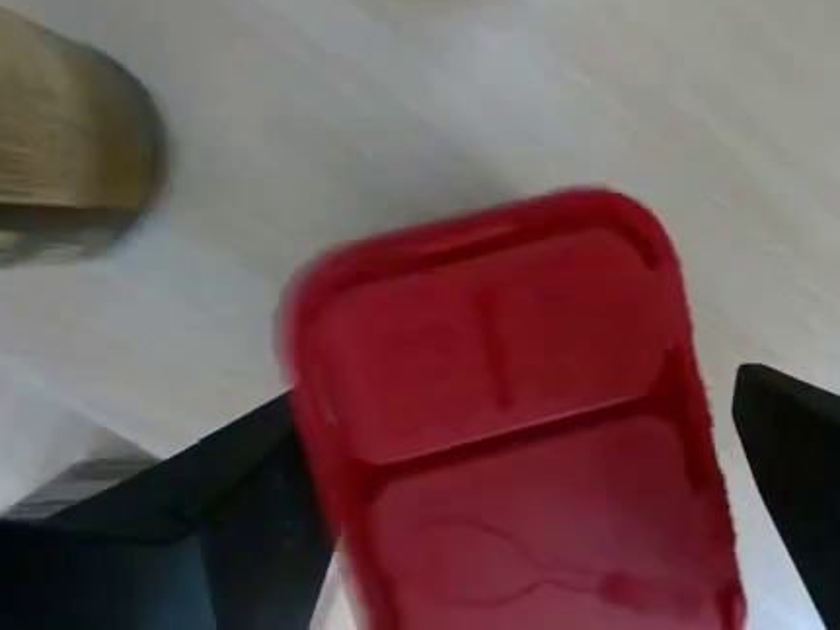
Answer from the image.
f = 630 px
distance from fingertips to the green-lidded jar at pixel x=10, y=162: 9.5 centimeters.
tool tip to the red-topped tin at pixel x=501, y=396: 4.0 centimeters.
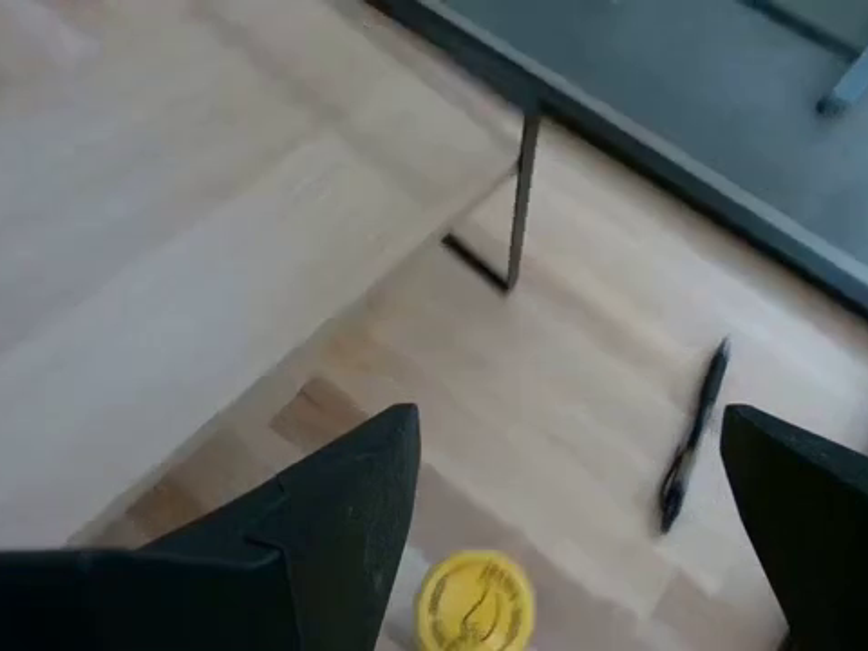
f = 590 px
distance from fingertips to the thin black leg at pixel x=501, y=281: 31.6 centimeters.
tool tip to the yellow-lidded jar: 16.0 centimeters.
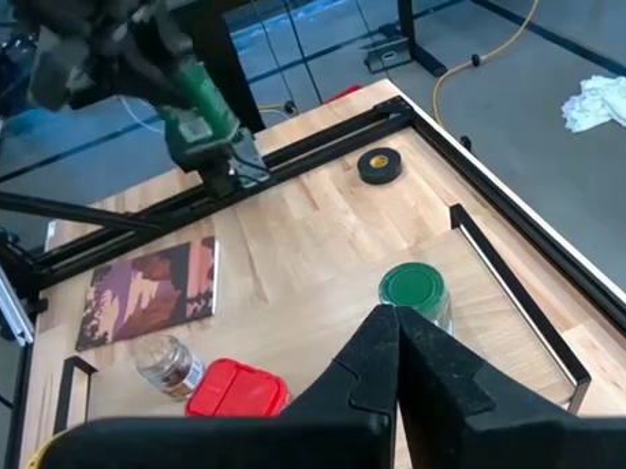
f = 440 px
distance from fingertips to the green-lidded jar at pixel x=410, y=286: 19.1 centimeters.
